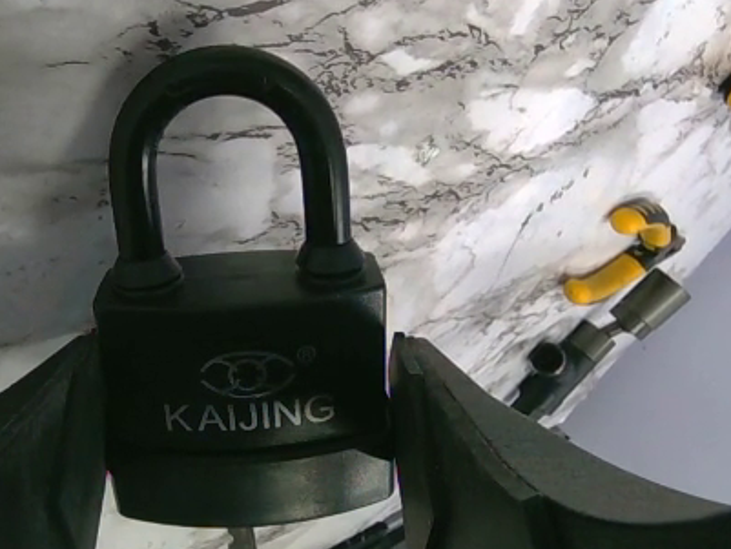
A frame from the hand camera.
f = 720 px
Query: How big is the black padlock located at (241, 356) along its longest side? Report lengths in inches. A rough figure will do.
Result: 3 in
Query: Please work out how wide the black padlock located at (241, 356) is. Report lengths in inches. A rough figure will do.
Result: 2 in
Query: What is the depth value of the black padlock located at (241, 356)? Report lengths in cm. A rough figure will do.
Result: 12 cm
